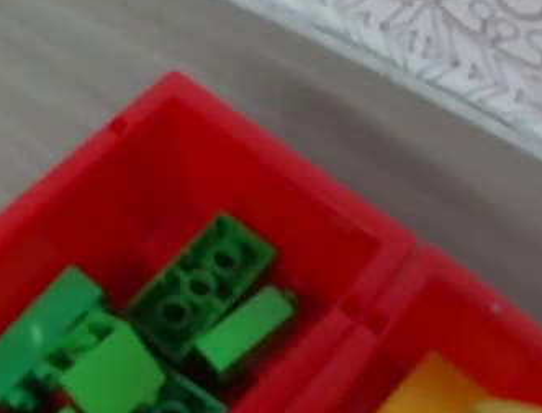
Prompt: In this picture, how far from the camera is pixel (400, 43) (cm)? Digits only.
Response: 38.8

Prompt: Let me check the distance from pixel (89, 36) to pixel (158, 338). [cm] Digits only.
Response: 20.0

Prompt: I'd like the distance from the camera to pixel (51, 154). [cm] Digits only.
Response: 34.5

